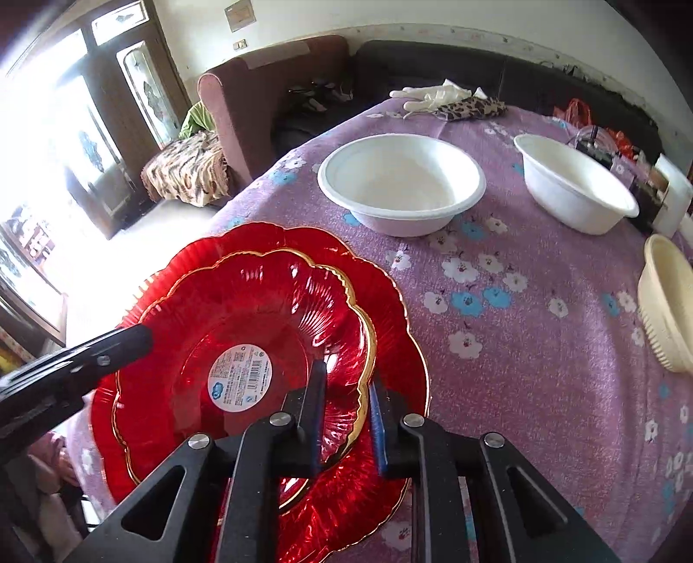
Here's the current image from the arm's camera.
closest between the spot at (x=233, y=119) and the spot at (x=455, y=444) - the spot at (x=455, y=444)
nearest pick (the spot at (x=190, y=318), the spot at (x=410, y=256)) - the spot at (x=190, y=318)
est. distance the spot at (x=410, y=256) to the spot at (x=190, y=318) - 6.5 inches
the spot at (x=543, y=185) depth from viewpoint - 6.7 inches
